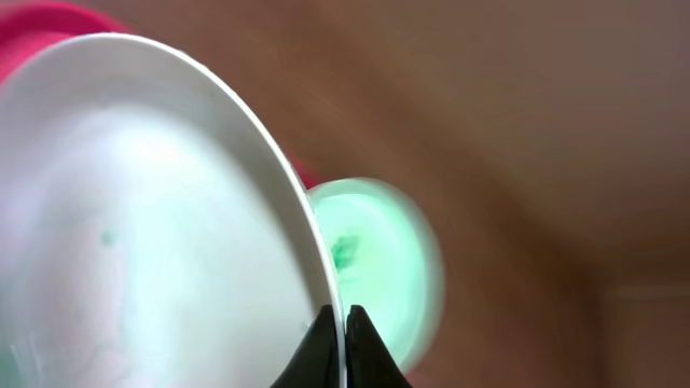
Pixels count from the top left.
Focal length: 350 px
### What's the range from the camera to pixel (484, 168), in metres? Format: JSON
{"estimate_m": 0.568}

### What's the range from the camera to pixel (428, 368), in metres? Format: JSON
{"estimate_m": 0.370}

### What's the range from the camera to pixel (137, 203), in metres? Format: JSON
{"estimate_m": 0.132}

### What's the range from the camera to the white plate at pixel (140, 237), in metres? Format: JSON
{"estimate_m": 0.134}

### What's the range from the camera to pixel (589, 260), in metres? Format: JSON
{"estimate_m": 0.713}

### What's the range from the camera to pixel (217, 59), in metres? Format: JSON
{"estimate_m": 0.322}

